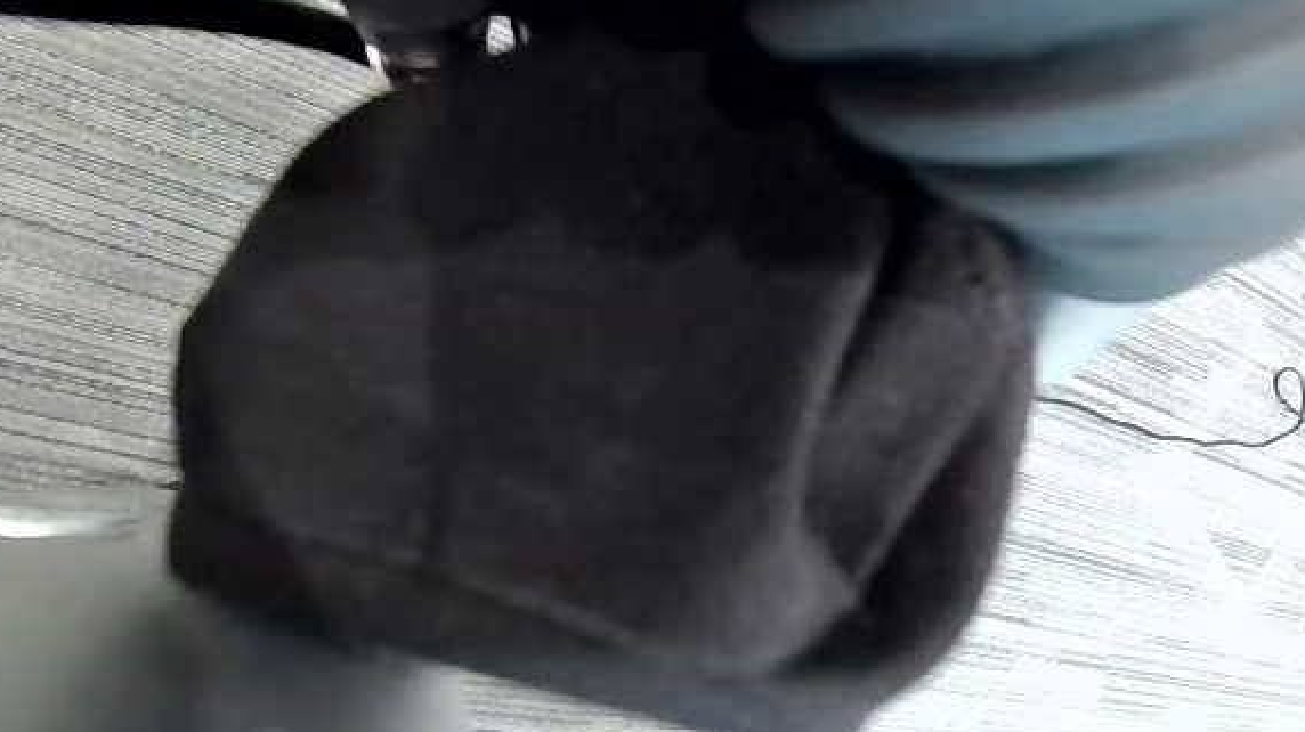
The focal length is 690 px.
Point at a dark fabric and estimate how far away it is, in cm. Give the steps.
Location: (601, 386)
Edges: (226, 265), (1014, 460)
Apparent span = sqrt((1014 - 226)^2 + (460 - 265)^2) = 812 px
Physical span ≈ 10.1 cm
Depth = focal length * physical span / apparent span = 690 * 10.1 / 812 = 8.6 cm
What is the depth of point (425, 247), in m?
0.085
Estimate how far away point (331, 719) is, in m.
0.127
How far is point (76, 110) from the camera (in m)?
0.488
